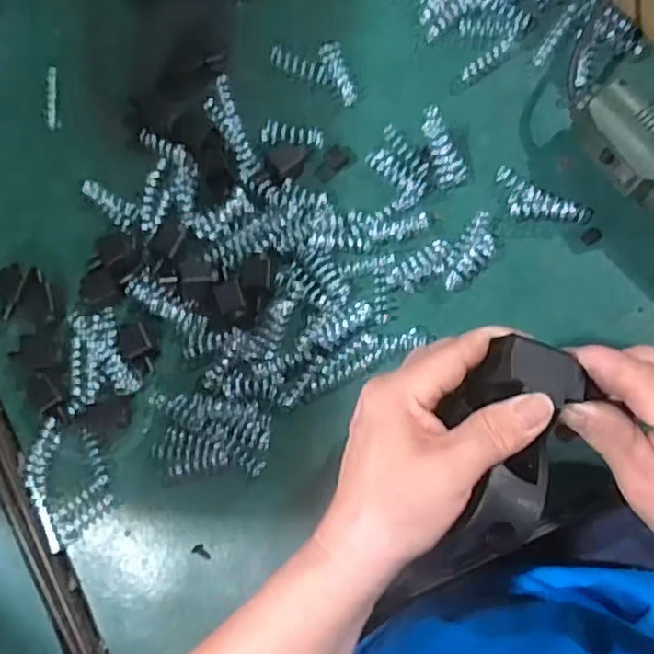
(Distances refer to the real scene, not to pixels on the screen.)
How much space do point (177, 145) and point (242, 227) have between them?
0.072 meters

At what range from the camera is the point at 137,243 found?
440mm

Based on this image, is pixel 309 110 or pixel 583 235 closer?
pixel 583 235

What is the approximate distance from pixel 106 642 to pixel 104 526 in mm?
76

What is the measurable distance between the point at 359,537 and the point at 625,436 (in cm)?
13.3

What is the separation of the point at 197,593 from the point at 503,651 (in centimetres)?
19.6

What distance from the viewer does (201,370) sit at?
1.384 ft

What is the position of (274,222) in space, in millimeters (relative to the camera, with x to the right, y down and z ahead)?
(-32, -64, 432)

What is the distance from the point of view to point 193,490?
16.37 inches

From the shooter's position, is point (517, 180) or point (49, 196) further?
point (49, 196)

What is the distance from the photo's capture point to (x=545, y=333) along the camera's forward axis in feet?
1.333

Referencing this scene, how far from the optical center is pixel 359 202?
17.07 inches

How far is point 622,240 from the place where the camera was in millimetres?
403

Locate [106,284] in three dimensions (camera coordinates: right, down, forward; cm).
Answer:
(-14.2, -2.3, 43.6)

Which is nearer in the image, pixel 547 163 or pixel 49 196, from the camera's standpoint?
pixel 547 163

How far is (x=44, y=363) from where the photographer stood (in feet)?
1.421

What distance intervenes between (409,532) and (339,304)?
0.602 ft

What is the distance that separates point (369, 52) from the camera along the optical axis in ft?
1.499

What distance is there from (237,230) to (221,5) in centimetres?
16.1

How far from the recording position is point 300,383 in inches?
16.21

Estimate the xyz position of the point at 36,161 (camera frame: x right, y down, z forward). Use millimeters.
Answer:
(-197, -108, 474)
